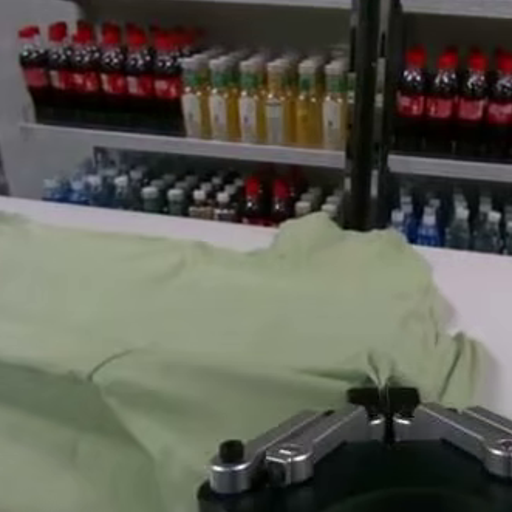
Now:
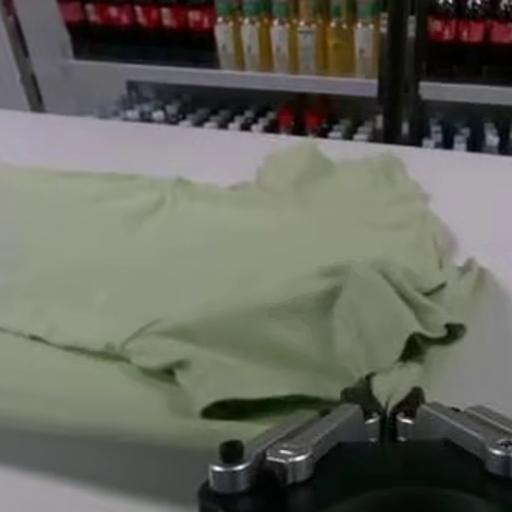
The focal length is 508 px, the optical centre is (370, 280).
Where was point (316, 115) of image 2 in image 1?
[284, 184]
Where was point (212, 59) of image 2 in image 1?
[178, 128]
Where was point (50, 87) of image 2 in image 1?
[10, 151]
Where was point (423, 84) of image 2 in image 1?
[391, 157]
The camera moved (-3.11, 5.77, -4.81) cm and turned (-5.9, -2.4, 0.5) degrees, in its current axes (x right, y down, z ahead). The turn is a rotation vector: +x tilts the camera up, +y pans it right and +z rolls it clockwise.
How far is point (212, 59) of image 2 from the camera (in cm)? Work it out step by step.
In image 1: (178, 128)
Lens distortion: small
Corrected for the turn = (178, 128) rotated by (5.9, 2.4, -0.5) degrees = (194, 73)
Parallax in x = 194 - 212 = -18 px
Pixels from centre = 194 - 370 = -176 px
Depth = (focal length * move right - pixels from centre * move ahead) / parallax = (508 * (-3.11) - (-176) * (-4.81)) / (-18) = (-1579.88 - 846.56) / (-18) = -2426.44 / (-18) = 134.8 cm
